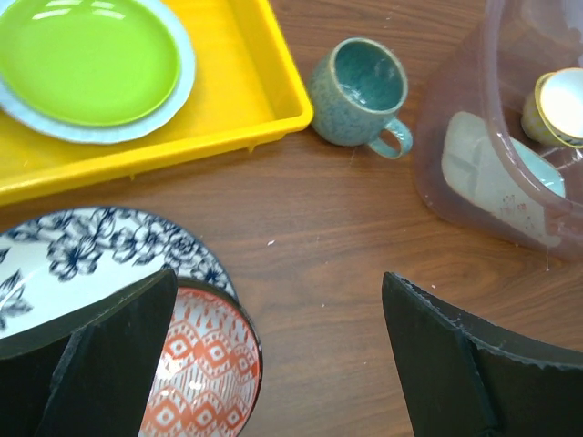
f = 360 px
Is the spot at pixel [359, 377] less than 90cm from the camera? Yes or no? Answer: yes
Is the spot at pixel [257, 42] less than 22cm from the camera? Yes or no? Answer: no
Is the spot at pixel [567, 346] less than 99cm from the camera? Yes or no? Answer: yes
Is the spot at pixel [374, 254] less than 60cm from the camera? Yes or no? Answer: yes
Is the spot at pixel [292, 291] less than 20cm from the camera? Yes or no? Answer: no
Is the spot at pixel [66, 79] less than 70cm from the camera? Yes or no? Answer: yes
